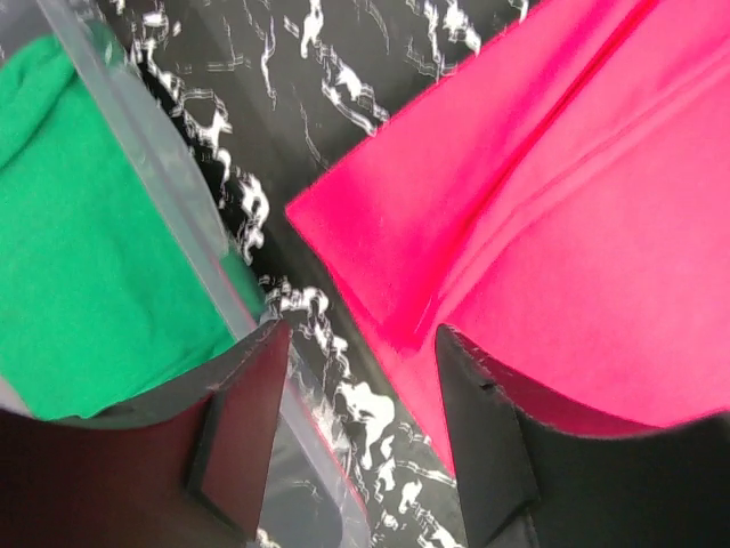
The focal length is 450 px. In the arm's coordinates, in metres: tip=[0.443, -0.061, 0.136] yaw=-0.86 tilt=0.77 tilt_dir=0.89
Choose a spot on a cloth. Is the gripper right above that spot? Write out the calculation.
Cloth: pixel (536, 208)
Spot straight below the gripper: (395, 291)
Error right in the image ≈ 0.077 m
Error up in the image ≈ 0.048 m
Image right, in the arm's axes = (cos(yaw), sin(yaw)) = (cos(-0.86), sin(-0.86)) = (0.652, -0.758)
Image up, in the arm's axes = (-sin(yaw), cos(yaw)) = (0.758, 0.652)
Move = error right × image right + error up × image up = 0.077 × (0.652, -0.758) + 0.048 × (0.758, 0.652) = (0.087, -0.027) m
New position = tip + move = (0.443, -0.061) + (0.087, -0.027) = (0.530, -0.088) m
Distance to move = √(0.087² + (-0.027)²) = 0.091 m
Lined up (within 0.02 m)? 0.091 ≥ 0.02, so no
